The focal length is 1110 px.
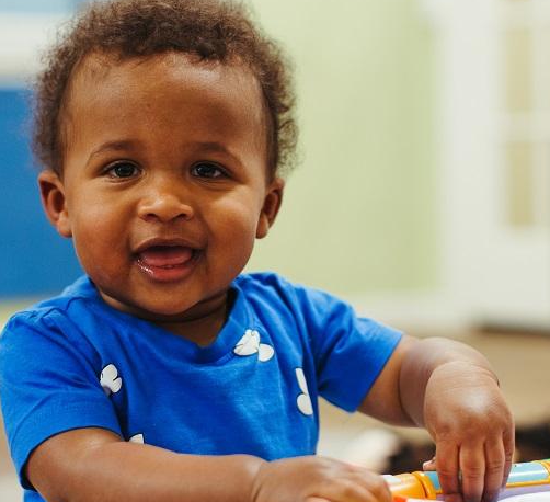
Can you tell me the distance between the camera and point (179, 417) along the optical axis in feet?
2.24

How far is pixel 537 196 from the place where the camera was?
3.34 metres

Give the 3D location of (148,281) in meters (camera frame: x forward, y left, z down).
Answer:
(0.69, 0.08, 0.02)

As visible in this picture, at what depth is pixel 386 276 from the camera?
3558mm

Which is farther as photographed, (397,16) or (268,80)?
(397,16)

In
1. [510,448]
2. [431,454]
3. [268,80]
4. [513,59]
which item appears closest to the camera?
[510,448]

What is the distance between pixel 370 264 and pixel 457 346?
9.08 ft

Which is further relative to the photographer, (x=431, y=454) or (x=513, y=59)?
(x=513, y=59)

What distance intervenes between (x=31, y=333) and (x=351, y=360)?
25 cm

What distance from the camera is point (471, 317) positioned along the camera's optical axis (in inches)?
138

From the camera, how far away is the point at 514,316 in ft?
11.0

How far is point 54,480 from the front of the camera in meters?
0.60

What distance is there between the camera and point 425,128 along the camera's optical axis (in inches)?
142

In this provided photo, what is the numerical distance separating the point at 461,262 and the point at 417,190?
0.92 ft

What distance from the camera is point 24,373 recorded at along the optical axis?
65cm

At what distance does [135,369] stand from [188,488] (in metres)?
0.15

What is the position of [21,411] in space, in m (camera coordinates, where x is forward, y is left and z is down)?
(0.63, 0.15, 0.09)

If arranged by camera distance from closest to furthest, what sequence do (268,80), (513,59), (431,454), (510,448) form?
1. (510,448)
2. (268,80)
3. (431,454)
4. (513,59)

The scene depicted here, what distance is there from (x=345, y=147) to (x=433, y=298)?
1.90 feet

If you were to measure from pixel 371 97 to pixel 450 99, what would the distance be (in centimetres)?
26

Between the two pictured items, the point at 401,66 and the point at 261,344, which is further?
the point at 401,66

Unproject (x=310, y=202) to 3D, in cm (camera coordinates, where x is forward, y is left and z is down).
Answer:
(338, -11, -15)

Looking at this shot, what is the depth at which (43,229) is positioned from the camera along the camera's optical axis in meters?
2.92
